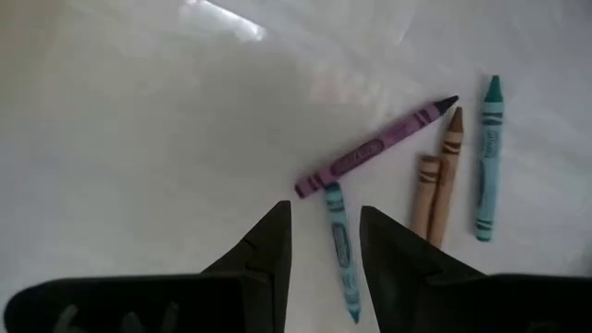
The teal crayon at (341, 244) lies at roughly 7 inches from the camera.
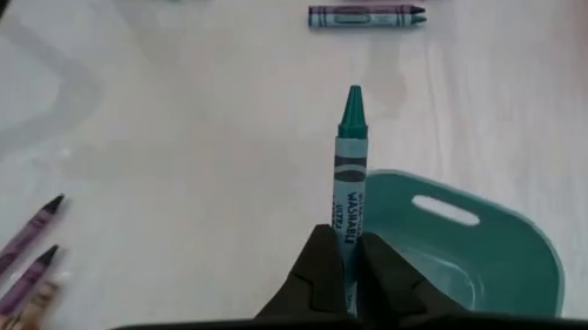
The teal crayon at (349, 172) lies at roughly 4 inches from the camera.
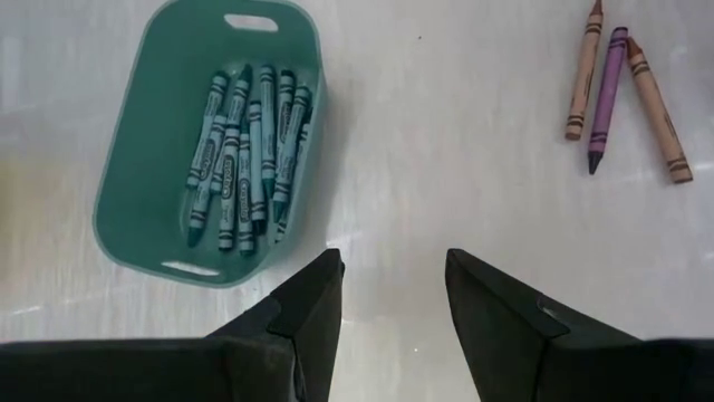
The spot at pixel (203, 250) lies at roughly 9 inches from the camera.
